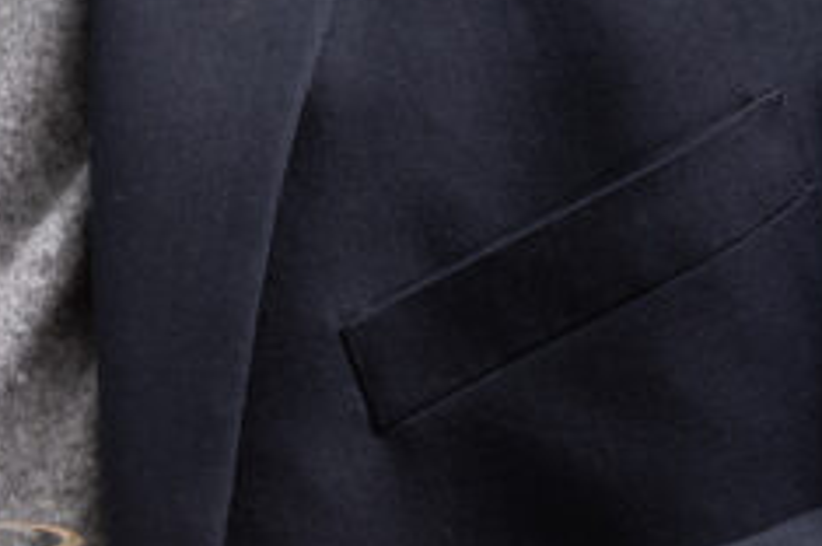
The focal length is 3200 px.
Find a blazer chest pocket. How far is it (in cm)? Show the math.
Pixel: (578, 264)
Opposite edges: (362, 383), (799, 141)
Size in pixels = √((799 - 362)² + (383 - 141)²) = 500 px
True size ≈ 10.3 cm
Depth = focal length · true size / size in pixels = 3200 · 10.3 / 500 = 65.9 cm
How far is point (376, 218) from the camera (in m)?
0.661
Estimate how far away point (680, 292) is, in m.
0.664
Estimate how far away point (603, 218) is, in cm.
65.8
